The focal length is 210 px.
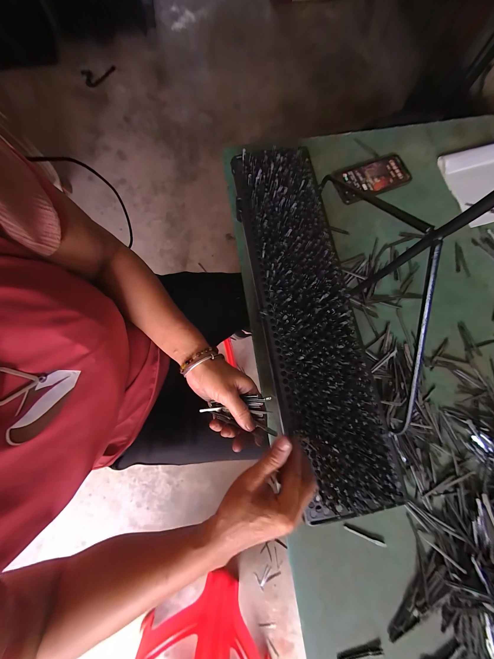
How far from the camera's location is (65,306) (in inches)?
7.86

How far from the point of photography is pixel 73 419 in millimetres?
207

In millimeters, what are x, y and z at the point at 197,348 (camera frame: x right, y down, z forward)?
(-64, 24, 270)

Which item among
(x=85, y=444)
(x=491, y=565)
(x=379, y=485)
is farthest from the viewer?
(x=491, y=565)

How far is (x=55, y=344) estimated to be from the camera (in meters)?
0.194

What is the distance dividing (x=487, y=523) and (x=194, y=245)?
4.087ft

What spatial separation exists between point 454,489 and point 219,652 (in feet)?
2.849

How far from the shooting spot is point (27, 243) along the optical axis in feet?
0.578

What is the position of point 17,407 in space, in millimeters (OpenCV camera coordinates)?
(-193, 66, 176)

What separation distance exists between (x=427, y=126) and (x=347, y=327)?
0.580 metres

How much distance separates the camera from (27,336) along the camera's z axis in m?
0.175

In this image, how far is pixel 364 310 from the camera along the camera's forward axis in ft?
1.341

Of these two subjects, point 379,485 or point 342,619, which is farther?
point 342,619

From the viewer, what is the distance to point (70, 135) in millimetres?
1216

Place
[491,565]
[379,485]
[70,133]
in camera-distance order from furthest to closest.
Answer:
[70,133], [491,565], [379,485]

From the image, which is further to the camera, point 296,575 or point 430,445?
point 430,445

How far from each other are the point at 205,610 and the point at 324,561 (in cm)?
76.5

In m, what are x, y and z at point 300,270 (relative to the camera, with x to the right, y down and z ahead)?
(0.083, -0.092, 0.327)

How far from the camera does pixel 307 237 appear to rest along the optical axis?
1.105 ft

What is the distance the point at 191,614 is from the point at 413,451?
38.35 inches

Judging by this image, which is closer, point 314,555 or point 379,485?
point 379,485

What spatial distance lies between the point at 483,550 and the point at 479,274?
0.474 meters

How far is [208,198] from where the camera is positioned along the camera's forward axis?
117.4 cm
